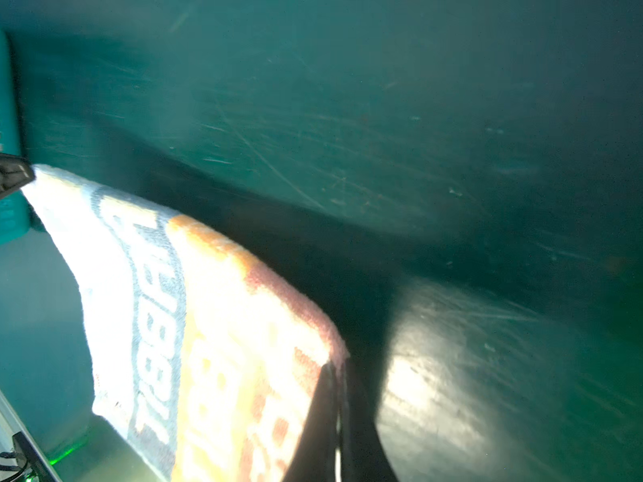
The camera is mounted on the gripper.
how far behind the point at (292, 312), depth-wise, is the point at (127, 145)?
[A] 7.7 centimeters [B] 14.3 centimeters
A

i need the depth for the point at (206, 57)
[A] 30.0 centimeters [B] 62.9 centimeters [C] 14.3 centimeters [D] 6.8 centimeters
C

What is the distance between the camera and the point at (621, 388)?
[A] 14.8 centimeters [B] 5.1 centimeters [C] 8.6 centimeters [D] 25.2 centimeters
C

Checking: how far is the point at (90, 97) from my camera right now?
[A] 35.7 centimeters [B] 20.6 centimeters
B

